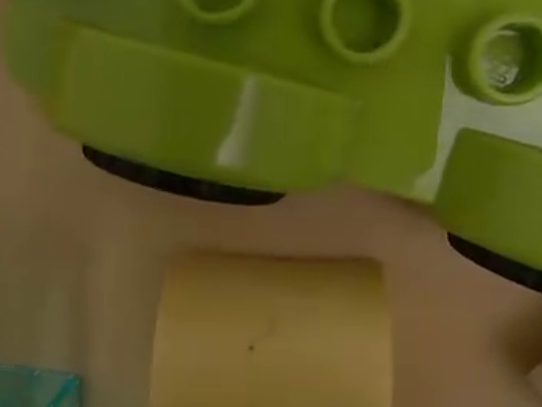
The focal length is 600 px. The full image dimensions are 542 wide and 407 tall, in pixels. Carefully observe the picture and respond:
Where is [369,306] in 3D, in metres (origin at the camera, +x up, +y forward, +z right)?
(-0.015, 0.084, 0.014)

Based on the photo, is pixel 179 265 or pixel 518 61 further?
pixel 179 265

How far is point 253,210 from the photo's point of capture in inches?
3.68

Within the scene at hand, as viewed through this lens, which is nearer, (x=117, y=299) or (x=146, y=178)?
(x=146, y=178)

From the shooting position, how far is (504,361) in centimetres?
9.6

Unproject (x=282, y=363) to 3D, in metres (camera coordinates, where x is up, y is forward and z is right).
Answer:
(-0.021, 0.079, 0.002)

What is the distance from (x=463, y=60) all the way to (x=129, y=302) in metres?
0.063

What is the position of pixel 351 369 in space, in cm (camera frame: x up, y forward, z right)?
(-2.2, 7.8, 1.1)

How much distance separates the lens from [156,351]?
8.0 cm

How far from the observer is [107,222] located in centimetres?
9.5

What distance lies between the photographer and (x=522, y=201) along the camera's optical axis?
0.220 feet

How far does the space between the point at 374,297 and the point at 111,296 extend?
0.043 m

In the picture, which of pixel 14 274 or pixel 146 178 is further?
pixel 14 274

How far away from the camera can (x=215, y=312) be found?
0.082 m

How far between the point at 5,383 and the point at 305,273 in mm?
54

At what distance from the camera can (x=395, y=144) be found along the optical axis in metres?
0.072

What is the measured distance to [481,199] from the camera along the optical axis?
7.0 cm

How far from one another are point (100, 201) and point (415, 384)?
0.195 ft

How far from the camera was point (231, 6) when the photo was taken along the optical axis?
0.227 ft

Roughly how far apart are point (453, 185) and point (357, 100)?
0.051 feet
